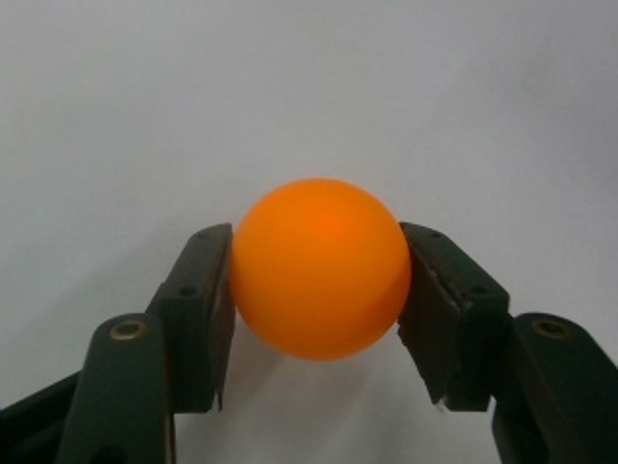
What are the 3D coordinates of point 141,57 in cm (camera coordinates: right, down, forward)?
(-7.0, -7.3, 16.9)

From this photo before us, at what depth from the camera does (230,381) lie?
0.118 meters

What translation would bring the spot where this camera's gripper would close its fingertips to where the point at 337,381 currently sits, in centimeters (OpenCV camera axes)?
(0.8, 3.7, 1.2)

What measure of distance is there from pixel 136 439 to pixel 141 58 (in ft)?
0.535

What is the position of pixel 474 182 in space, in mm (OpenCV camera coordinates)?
(68, -20, 180)

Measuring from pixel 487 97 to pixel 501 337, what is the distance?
0.571 ft

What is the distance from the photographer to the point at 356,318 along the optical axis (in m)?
0.077

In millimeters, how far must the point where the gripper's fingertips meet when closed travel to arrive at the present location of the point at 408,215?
64

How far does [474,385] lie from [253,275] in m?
0.041

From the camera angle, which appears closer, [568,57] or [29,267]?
[29,267]

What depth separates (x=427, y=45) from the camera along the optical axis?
0.220 m

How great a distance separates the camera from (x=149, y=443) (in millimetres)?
47

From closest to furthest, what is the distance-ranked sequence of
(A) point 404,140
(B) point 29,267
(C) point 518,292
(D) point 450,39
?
(B) point 29,267 → (C) point 518,292 → (A) point 404,140 → (D) point 450,39

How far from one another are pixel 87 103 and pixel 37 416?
12.7 centimetres

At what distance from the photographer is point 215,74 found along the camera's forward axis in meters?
0.174

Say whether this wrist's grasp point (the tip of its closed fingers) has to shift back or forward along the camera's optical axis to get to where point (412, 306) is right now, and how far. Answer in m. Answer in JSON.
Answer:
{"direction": "back", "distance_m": 0.026}

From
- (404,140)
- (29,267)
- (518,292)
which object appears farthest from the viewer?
(404,140)

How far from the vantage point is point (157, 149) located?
149 mm

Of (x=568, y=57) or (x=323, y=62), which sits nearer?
(x=323, y=62)

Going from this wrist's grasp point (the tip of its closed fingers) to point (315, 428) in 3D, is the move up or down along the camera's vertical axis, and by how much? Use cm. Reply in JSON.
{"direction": "down", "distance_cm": 4.7}

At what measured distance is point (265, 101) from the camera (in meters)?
0.174

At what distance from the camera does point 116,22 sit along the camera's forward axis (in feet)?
0.575

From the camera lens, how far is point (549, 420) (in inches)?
2.22

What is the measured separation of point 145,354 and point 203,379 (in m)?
0.016

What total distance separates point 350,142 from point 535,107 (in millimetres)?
107

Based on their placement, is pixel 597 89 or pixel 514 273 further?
pixel 597 89

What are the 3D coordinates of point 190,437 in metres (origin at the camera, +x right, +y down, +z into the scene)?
(-0.031, 0.054, 0.108)
